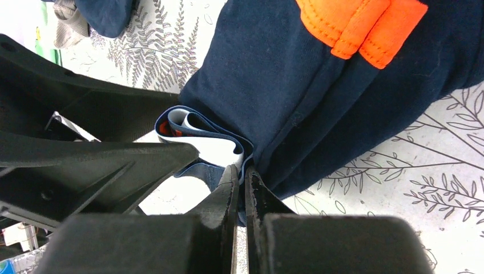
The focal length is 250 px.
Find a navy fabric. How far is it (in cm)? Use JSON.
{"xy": [315, 105], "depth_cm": 10.0}
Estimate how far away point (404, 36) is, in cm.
7.8
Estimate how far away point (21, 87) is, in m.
0.15
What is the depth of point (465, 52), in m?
0.08
